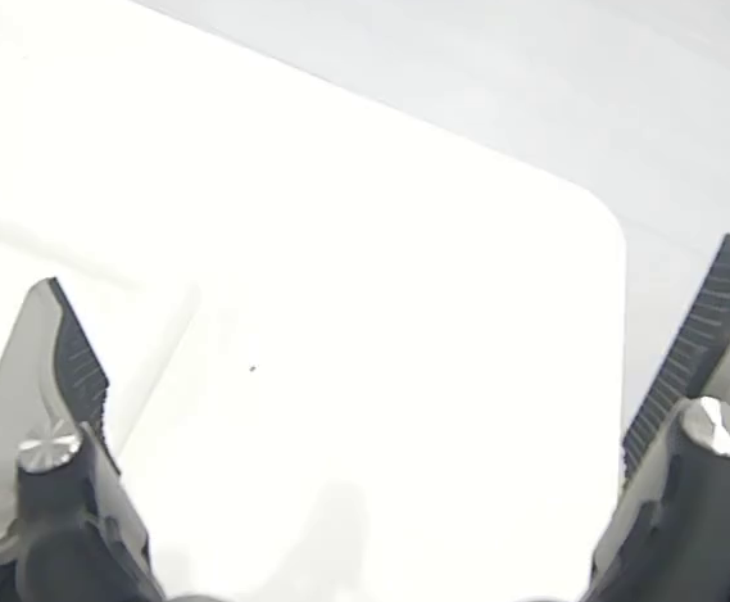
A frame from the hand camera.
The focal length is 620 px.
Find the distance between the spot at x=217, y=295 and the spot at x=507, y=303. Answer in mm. about 203 millimetres
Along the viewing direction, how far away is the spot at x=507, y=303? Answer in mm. about 446 millimetres
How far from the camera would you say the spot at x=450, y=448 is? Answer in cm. about 38.0 centimetres
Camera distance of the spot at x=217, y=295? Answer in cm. about 38.5 centimetres
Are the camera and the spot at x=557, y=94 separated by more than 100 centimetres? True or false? true
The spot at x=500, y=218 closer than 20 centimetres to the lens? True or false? false
